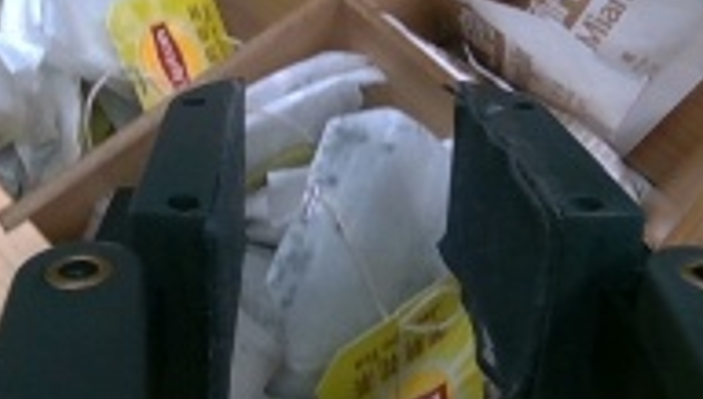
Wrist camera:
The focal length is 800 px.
Q: Is it the case that pixel (364, 137) is closer to the camera than pixel (20, 177)? Answer yes or no.
A: Yes
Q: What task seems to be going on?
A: Picking up a tea bag.
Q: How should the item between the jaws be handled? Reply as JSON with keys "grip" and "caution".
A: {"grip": "pinch gently", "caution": "avoid tearing the thin paper or snagging the string"}
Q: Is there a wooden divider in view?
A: Yes, there is.
Q: If I'm looking through this camera, how far away is pixel (335, 364)?
A: Roughly 4.0 in
Q: closer one? pixel (349, 107) / the white tea bag at (342, 236)
A: The white tea bag at (342, 236)
